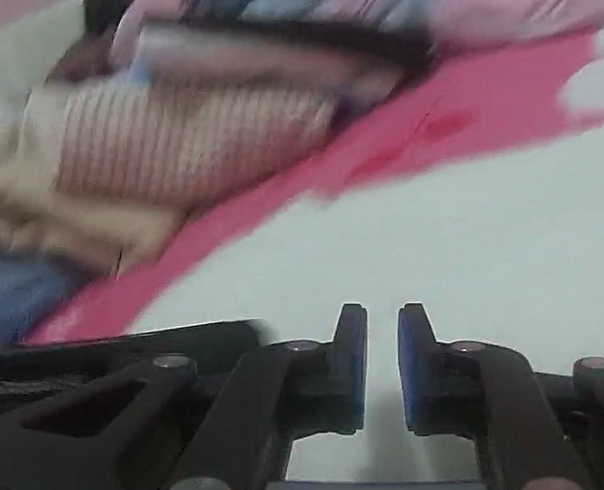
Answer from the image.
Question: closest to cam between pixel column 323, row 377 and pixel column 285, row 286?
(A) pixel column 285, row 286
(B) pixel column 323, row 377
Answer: (B)

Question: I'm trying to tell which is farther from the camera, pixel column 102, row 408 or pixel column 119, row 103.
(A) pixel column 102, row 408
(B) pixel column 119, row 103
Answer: (B)

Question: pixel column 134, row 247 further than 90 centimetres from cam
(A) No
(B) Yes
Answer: (A)

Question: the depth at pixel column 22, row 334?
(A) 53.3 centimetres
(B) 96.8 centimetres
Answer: (A)

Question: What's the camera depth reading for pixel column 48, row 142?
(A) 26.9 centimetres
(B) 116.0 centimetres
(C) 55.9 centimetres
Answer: (C)

